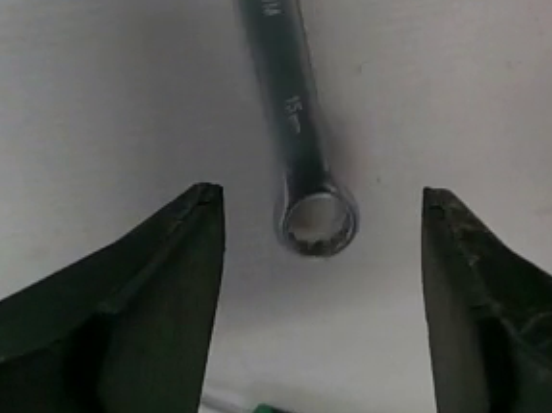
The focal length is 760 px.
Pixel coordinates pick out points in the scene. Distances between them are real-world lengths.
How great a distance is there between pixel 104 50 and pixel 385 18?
2.66 inches

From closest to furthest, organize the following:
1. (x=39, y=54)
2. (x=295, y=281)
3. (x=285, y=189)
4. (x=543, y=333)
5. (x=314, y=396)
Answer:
(x=543, y=333) < (x=39, y=54) < (x=285, y=189) < (x=295, y=281) < (x=314, y=396)

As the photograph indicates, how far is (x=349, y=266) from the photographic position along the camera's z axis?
0.730 ft

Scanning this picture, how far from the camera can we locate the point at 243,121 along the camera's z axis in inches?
7.58

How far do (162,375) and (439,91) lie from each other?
11.6 centimetres

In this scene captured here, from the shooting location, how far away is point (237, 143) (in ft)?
0.641

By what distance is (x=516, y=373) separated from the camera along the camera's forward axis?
66 millimetres

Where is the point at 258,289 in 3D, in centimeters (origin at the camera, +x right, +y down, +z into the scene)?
(-0.5, 2.3, 22.3)

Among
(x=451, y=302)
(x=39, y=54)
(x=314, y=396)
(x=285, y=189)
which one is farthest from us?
(x=314, y=396)

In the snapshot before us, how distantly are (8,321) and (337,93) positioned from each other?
0.399ft

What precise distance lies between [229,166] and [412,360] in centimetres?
9.5

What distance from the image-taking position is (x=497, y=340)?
0.076 meters

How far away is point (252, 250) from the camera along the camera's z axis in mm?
215

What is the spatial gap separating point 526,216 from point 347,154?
61mm

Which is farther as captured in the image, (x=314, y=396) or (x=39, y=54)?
(x=314, y=396)

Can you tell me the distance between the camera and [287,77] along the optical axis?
185 millimetres

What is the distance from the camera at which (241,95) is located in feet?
0.617

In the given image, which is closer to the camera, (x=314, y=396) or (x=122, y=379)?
(x=122, y=379)

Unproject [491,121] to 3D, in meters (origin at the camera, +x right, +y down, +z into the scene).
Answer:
(0.059, -0.023, 0.201)

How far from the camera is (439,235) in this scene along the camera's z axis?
0.119m

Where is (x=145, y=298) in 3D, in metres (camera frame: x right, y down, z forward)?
(-0.016, 0.011, 0.099)

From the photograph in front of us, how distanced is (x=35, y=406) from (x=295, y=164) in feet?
0.445
